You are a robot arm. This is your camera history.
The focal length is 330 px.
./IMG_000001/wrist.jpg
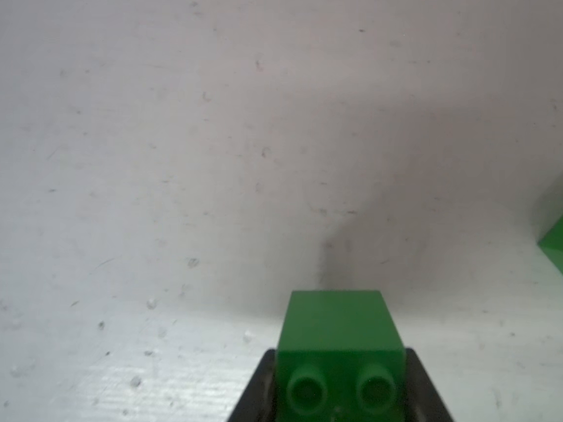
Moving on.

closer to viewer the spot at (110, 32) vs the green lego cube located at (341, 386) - the green lego cube located at (341, 386)
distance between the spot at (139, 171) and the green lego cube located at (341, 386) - 11 centimeters
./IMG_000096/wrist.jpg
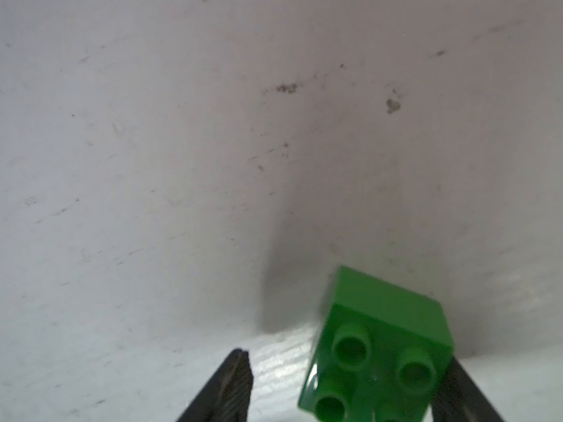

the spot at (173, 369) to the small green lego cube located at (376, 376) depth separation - 4 centimeters
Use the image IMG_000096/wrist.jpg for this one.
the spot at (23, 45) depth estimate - 11 centimeters
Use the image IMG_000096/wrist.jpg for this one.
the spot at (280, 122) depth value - 9 centimeters
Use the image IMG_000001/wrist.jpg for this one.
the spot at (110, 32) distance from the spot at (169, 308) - 10 centimeters
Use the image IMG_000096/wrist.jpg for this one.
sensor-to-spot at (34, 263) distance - 13 centimeters
